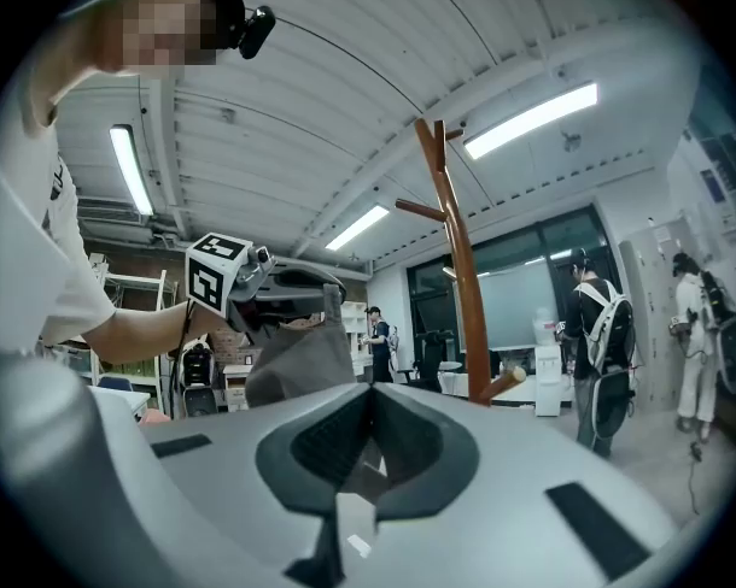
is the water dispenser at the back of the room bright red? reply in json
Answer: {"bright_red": false, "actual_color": "white"}
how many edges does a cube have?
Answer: twelve edges
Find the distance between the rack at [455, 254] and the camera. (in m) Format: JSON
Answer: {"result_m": 0.26}
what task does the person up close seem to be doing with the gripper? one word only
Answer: hanging
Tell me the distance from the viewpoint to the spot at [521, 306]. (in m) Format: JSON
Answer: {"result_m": 2.16}
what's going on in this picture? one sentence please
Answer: a fisheye view of an indoor workspace with a brown wooden stand with branch-like pegs, someone's arm beside a gripper with a black-and-white marker cube and some grey fabric, and a few people wearing backpacks in the background.
